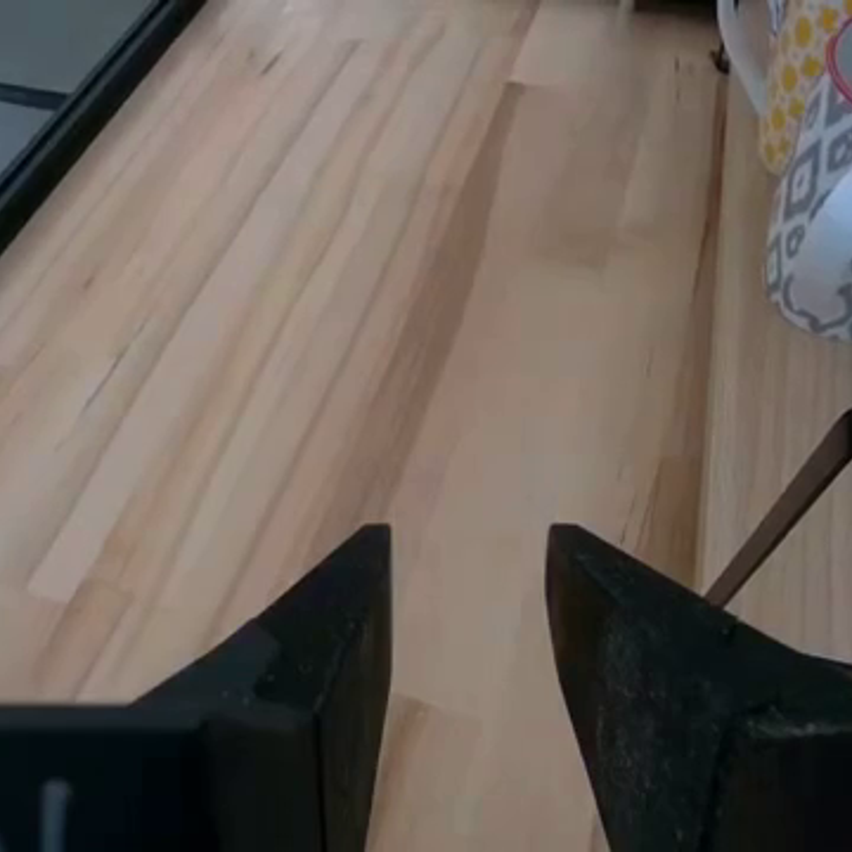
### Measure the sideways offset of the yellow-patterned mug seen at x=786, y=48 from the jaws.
15.5 cm right

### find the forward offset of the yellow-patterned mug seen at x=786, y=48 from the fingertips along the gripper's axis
Approx. 28.0 cm

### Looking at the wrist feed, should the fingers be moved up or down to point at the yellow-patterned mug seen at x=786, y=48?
Up

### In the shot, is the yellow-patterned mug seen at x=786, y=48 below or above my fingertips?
Above

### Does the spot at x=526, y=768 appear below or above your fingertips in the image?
Below

